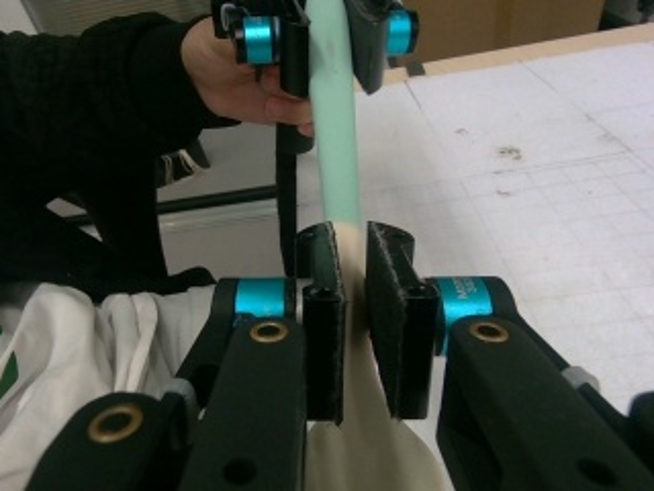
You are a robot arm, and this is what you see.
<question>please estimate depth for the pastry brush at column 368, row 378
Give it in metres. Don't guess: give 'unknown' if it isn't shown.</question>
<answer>unknown</answer>
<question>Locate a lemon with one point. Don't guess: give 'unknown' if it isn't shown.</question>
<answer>unknown</answer>
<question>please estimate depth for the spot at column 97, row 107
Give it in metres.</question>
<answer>0.328 m</answer>
